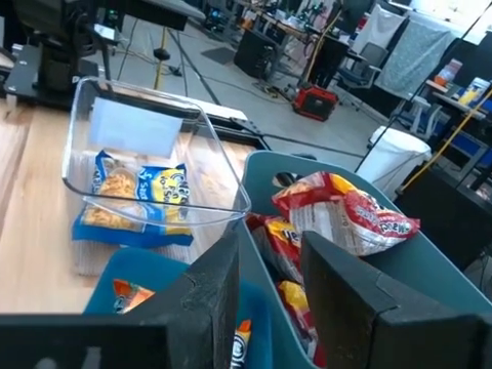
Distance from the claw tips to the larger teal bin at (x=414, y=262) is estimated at 30.4 cm.
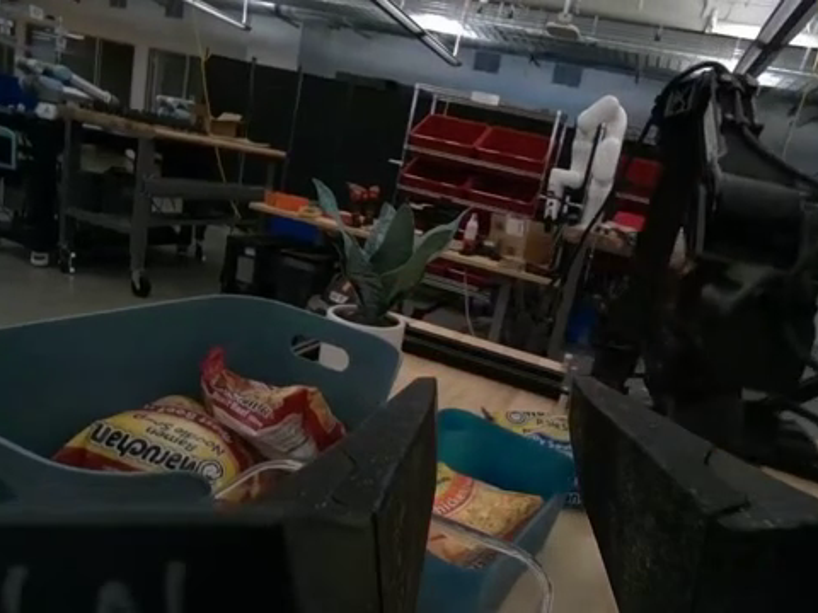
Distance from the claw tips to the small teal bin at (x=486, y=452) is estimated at 34.7 cm.
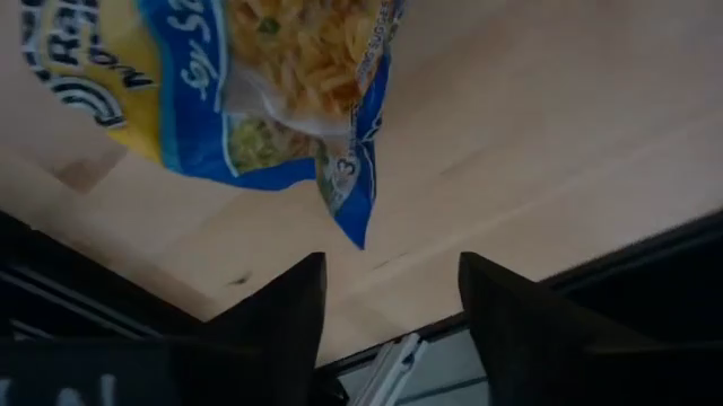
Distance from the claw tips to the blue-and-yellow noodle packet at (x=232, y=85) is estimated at 6.7 cm.
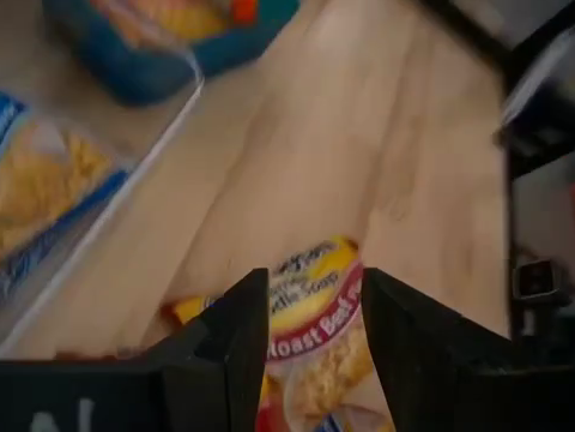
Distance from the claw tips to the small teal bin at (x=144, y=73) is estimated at 22.6 cm.
